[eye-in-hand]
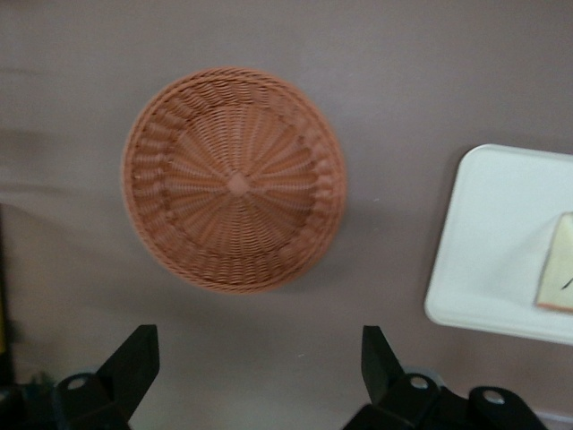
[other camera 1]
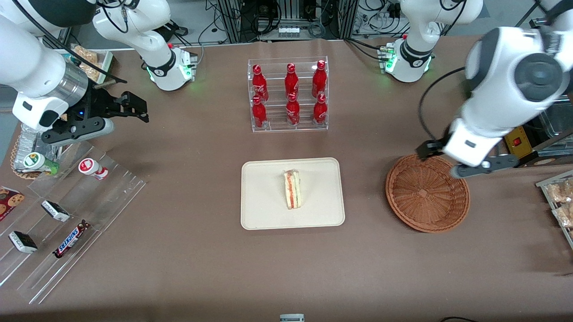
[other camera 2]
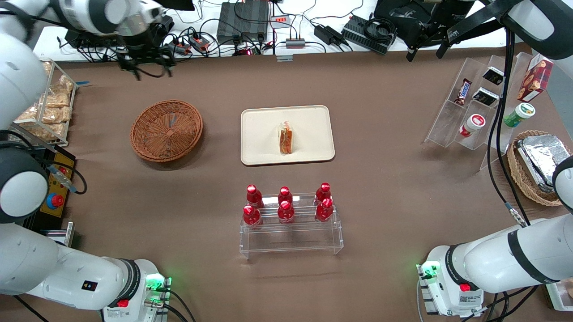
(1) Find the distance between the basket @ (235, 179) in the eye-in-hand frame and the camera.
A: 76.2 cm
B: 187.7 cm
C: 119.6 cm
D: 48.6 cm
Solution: D
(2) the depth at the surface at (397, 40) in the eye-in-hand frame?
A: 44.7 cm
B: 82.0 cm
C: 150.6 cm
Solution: A
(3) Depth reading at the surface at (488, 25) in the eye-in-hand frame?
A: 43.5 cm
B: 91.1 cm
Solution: A
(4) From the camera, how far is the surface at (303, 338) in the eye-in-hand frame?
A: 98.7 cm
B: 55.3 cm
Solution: B
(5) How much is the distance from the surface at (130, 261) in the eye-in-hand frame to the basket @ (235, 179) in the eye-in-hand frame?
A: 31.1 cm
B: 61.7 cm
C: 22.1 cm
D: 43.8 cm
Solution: C
